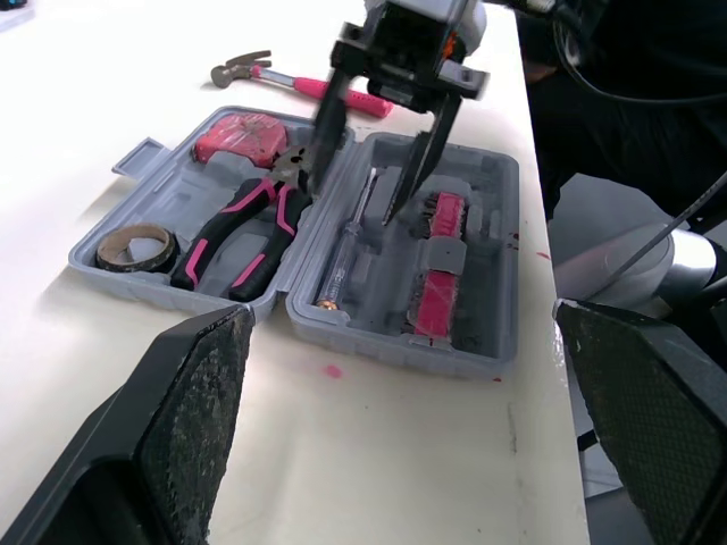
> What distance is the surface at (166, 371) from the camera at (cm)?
about 6.6 centimeters
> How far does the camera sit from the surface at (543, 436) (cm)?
about 20.0 centimeters
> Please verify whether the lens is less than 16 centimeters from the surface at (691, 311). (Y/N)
N
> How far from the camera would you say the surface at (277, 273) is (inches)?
about 9.0 inches
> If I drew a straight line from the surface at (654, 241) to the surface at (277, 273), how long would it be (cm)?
about 30.8 centimeters
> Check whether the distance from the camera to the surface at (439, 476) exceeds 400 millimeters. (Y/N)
N
